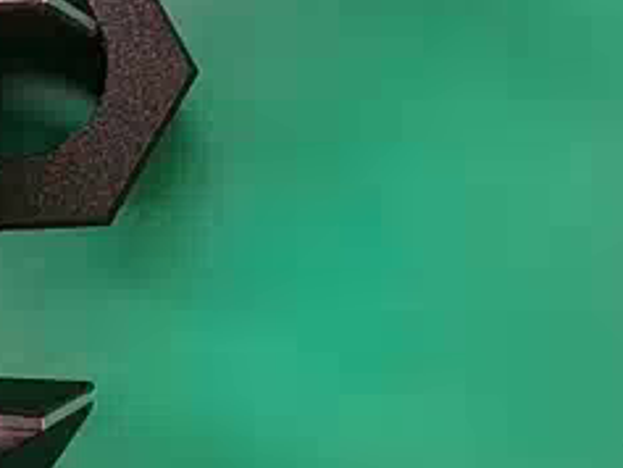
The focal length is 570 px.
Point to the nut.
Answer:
(143, 88)

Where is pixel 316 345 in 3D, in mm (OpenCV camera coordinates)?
(3, 59, 305)

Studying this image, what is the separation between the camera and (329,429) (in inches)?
12.16

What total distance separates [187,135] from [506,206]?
0.584ft

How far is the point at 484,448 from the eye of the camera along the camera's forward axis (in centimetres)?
32.3

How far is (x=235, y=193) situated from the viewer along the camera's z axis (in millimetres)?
293

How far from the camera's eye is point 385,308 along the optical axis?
310 millimetres

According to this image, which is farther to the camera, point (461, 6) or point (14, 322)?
point (461, 6)

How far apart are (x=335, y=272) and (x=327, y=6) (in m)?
0.140

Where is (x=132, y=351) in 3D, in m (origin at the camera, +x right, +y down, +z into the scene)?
(-0.088, 0.057, 0.289)

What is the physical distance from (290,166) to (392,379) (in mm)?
129

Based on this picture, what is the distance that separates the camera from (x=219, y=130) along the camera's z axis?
29.0cm

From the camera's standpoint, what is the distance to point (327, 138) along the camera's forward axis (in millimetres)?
299

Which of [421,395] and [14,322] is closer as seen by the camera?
[14,322]

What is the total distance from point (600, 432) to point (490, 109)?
0.204m

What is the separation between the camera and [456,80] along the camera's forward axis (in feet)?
1.011

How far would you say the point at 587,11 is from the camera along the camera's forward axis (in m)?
0.317

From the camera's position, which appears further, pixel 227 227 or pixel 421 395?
pixel 421 395
